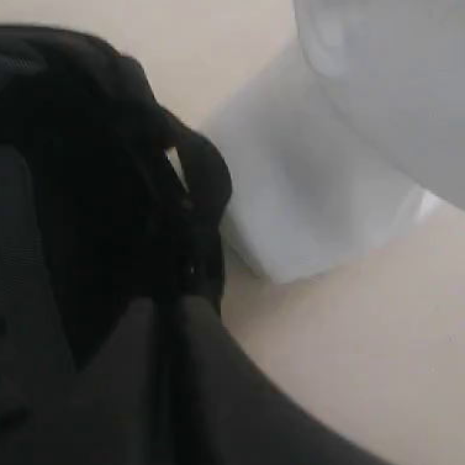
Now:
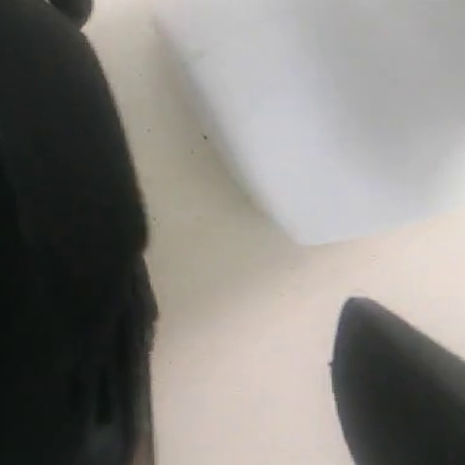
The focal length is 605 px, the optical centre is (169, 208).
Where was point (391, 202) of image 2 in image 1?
[330, 246]
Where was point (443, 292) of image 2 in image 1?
[384, 330]
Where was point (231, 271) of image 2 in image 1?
[242, 322]
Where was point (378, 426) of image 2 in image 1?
on the gripper
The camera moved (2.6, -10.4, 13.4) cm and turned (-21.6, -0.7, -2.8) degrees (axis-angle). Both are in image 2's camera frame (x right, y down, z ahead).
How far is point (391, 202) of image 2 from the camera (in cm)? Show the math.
Match in image 1: (330, 246)
Lens distortion: small
Without the rotation = (330, 246) rotated by (21.6, 0.7, 2.8) degrees = (349, 20)
Parallax in y = 20 − 202 = -182 px
Pixels from centre = 20 − 208 = -188 px
Depth = (focal length × move down − pixels from centre × move ahead) ÷ parallax = (605 × (-10.4) − (-188) × 13.4) ÷ (-182) = (-6292 − (-2519.2)) ÷ (-182) = -3772.8 ÷ (-182) = 20.7 cm
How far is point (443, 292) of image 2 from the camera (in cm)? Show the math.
Match in image 1: (384, 330)
Lens distortion: small
Without the rotation = (384, 330) rotated by (21.6, 0.7, 2.8) degrees = (390, 110)
Parallax in y = 110 − 292 = -182 px
Pixels from centre = 110 − 208 = -98 px
Depth = (focal length × move down − pixels from centre × move ahead) ÷ parallax = (605 × (-10.4) − (-98) × 13.4) ÷ (-182) = (-6292 − (-1313.2)) ÷ (-182) = -4978.8 ÷ (-182) = 27.4 cm
